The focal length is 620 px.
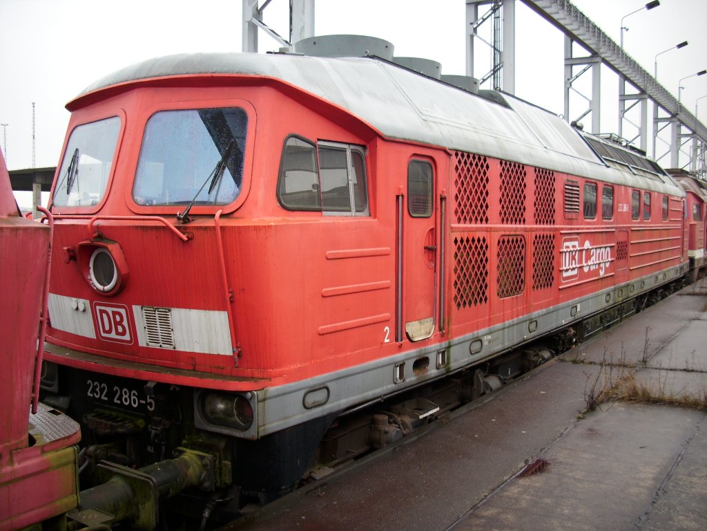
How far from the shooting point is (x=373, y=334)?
14.0 feet

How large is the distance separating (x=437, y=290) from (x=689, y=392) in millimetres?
3086

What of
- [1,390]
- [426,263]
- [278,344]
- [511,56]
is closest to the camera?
[1,390]

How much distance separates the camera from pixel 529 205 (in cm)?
646

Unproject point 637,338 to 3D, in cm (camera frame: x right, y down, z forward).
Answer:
(420, 108, 918)

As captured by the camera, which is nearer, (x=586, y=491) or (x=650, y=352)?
(x=586, y=491)

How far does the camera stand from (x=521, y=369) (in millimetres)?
7539

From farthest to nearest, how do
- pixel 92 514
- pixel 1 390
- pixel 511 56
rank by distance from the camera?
pixel 511 56, pixel 92 514, pixel 1 390

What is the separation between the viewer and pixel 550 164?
276 inches

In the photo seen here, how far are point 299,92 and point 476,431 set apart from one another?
10.1ft

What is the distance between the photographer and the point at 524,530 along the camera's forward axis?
3.46 meters

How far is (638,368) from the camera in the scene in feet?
23.8

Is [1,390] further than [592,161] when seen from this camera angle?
No

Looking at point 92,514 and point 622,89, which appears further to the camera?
point 622,89

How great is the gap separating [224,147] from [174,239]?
0.63 m

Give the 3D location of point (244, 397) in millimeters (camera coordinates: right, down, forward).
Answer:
(-619, 753, 3533)

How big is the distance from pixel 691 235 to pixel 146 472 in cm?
1909

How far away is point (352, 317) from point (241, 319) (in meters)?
0.83

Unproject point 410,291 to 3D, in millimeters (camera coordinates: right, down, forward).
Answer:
(421, 191, 4586)

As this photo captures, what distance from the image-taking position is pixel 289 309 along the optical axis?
3.61m

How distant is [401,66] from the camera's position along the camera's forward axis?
17.3ft

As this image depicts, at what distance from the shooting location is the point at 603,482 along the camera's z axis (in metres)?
4.10

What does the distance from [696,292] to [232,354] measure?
1503 centimetres
